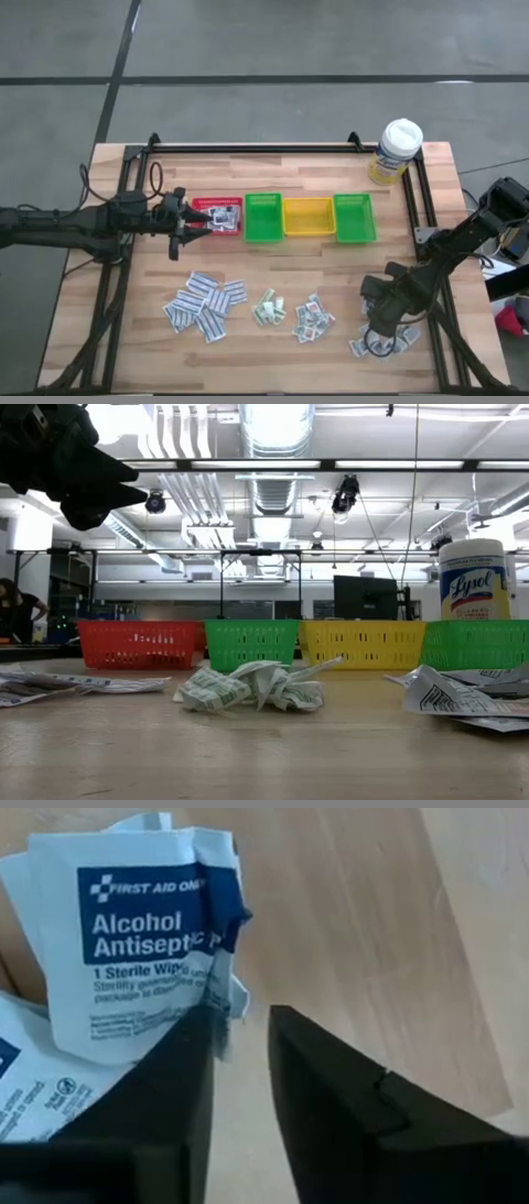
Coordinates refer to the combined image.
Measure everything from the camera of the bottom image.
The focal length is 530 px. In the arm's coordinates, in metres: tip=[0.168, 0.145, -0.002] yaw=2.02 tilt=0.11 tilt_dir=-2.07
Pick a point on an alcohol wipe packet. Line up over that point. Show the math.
Alcohol wipe packet: pixel (141, 932)
Going straight down, the gripper lands at: (252, 1016)
Offset right in the image ≈ -0.021 m
Offset up in the image ≈ 0.023 m
Image right, in the arm's axes = (cos(yaw), sin(yaw)) = (cos(2.02), sin(2.02)) = (-0.434, 0.901)
Image up, in the arm's axes = (-sin(yaw), cos(yaw)) = (-0.901, -0.434)
Move = offset right × image right + offset up × image up = -0.021 × (-0.434, 0.901) + 0.023 × (-0.901, -0.434) = (-0.012, -0.029) m
Target = tip + move = (0.168, 0.145) + (-0.012, -0.029) = (0.156, 0.116) m
Length of the move = √((-0.012)² + (-0.029)²) = 0.031 m
Lined up already (within 0.02 m)? 0.031 ≥ 0.02, so no
